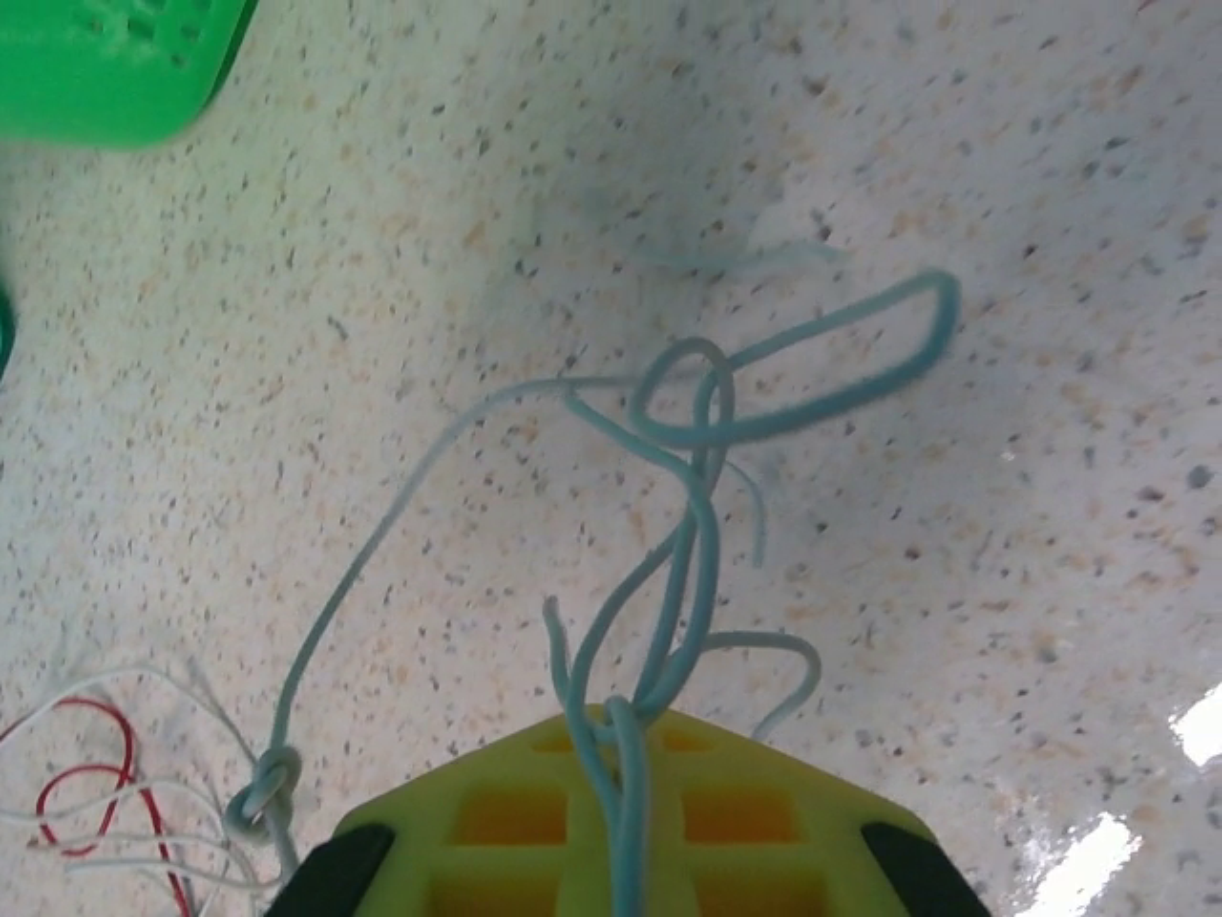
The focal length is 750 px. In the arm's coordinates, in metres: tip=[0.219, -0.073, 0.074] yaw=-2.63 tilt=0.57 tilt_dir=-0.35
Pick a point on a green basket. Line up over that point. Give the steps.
Green basket: pixel (96, 71)
Where the gripper would land: (745, 623)
Error right in the picture ≈ -0.136 m
Error up in the picture ≈ 0.120 m
Picture right, in the arm's axes = (cos(yaw), sin(yaw)) = (cos(-2.63), sin(-2.63)) = (-0.872, -0.490)
Picture up, in the arm's axes = (-sin(yaw), cos(yaw)) = (0.490, -0.872)
Move = error right * picture right + error up * picture up = -0.136 * (-0.872, -0.490) + 0.120 * (0.490, -0.872) = (0.177, -0.038) m
Target = tip + move = (0.219, -0.073) + (0.177, -0.038) = (0.396, -0.111) m
Distance to move = sqrt(0.177^2 + (-0.038)^2) = 0.181 m
Lined up to begin with (within 0.02 m)? 0.181 >= 0.02, so no
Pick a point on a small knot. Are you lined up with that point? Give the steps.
Small knot: pixel (264, 797)
Where the gripper would land: (745, 623)
Error right in the picture ≈ -0.138 m
Error up in the picture ≈ -0.064 m
Picture right, in the arm's axes = (cos(yaw), sin(yaw)) = (cos(-2.63), sin(-2.63)) = (-0.872, -0.490)
Picture up, in the arm's axes = (-sin(yaw), cos(yaw)) = (0.490, -0.872)
Move = error right * picture right + error up * picture up = -0.138 * (-0.872, -0.490) + (-0.064) * (0.490, -0.872) = (0.089, 0.123) m
Target = tip + move = (0.219, -0.073) + (0.089, 0.123) = (0.308, 0.050) m
Distance to move = sqrt(0.089^2 + 0.123^2) = 0.152 m
Lined up (within 0.02 m)? 0.152 >= 0.02, so no
